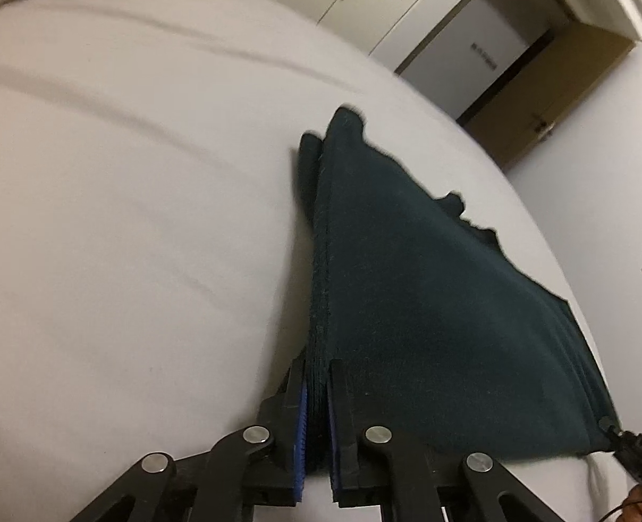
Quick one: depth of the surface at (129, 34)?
0.214m
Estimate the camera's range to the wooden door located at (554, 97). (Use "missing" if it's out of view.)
1.742m
